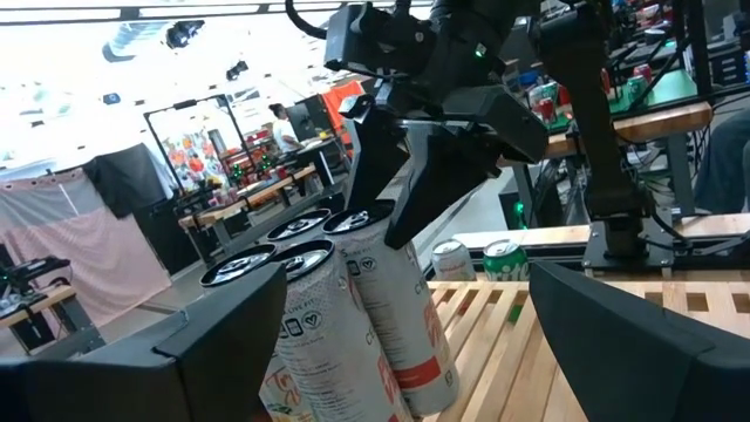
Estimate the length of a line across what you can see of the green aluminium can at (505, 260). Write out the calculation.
Actual span ≈ 6.3 cm
Endpoints: (483, 260), (526, 260)
Span in the image = 526 − 483 = 43 px
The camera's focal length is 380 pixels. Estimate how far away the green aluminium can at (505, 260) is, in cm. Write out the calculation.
Distance = focal length × actual span ÷ span in the image = 380 × 6.3 ÷ 43 = 55.7 cm
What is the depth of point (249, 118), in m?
4.698
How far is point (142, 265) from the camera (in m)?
3.926
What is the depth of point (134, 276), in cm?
386.1
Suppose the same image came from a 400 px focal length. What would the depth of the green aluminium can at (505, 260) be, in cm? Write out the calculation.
Distance = focal length × actual span ÷ span in the image = 400 × 6.3 ÷ 43 = 58.6 cm
